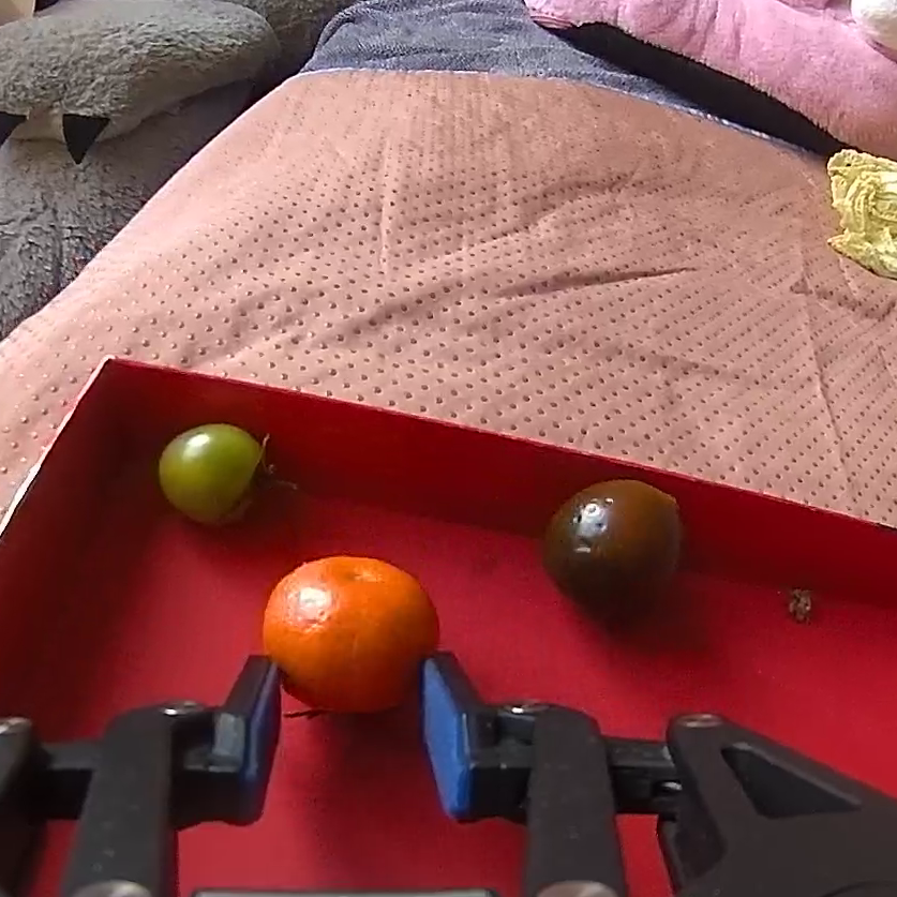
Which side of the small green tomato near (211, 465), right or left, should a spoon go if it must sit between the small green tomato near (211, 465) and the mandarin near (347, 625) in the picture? Right.
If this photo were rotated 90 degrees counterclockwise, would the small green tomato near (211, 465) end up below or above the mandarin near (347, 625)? Below.
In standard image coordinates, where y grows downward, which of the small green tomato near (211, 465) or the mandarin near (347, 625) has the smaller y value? The small green tomato.
